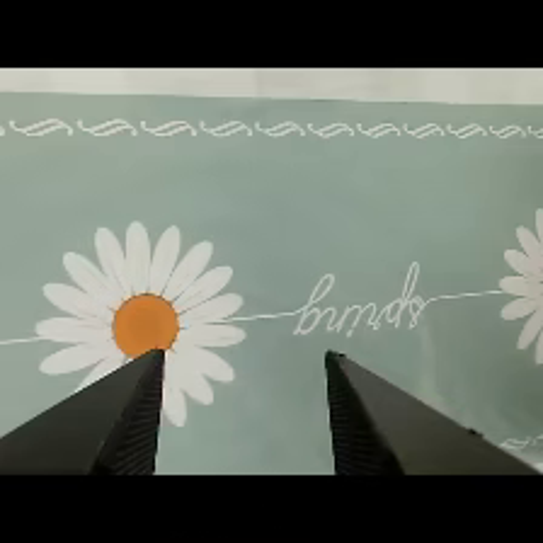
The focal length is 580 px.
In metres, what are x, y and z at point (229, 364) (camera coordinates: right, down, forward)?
(-0.015, 0.051, 0.355)

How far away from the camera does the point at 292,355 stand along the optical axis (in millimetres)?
369

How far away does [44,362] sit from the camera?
1.046 ft

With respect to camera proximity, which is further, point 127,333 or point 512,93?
point 512,93

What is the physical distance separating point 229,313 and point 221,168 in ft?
0.289

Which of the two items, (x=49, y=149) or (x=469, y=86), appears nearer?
(x=49, y=149)

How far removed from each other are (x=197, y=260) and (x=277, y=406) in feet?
0.345

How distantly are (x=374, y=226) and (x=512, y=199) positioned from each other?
118 mm

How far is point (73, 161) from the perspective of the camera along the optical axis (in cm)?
32.2

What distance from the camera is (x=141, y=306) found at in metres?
0.336

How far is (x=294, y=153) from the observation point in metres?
0.366

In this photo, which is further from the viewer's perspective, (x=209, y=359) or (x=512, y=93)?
(x=512, y=93)

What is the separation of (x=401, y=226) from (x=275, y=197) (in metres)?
0.093

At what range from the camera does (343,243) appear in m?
0.379

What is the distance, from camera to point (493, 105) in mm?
416

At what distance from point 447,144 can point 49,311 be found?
0.284 m

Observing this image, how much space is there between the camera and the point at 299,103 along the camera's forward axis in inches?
14.41

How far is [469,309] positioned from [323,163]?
150 mm

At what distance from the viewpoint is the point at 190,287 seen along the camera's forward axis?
1.135 feet

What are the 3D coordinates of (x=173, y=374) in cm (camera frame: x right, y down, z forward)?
(-4.7, 5.5, 34.4)

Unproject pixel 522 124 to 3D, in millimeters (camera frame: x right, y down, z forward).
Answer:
(197, -114, 426)
